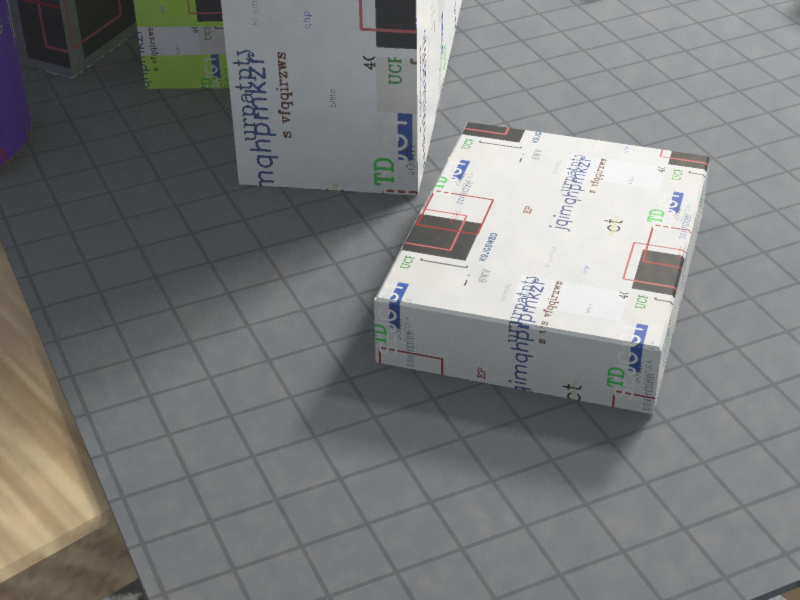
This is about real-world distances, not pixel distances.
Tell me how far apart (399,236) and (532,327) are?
0.082 meters

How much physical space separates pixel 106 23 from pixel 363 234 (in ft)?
0.498

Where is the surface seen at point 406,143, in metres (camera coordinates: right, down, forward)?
(0.002, -0.047, 0.432)

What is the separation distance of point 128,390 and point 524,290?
0.107m

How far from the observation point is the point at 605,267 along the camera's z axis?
0.375 m

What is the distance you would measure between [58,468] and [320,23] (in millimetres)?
148

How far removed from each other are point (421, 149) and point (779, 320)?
12.2cm

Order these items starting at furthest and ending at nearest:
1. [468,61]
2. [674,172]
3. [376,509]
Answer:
1. [468,61]
2. [674,172]
3. [376,509]

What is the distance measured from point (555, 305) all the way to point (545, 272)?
0.014 meters

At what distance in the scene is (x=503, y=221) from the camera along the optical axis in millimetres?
393

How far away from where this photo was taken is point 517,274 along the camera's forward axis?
0.373 meters

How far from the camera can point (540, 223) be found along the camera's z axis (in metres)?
0.392

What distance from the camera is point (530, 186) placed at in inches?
16.01

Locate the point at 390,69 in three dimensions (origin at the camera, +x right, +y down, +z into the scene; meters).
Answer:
(-0.003, -0.067, 0.417)

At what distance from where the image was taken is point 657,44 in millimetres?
521

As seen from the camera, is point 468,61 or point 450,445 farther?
point 468,61

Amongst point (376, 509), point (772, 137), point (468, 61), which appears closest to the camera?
point (376, 509)

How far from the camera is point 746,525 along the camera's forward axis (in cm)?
33.2

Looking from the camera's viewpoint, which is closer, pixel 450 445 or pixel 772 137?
pixel 450 445

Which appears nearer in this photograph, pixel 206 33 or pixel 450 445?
pixel 450 445

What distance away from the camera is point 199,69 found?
1.622ft

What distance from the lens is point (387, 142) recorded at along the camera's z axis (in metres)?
0.433

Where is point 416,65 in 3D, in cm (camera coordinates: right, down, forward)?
(0.5, -6.8, 41.5)
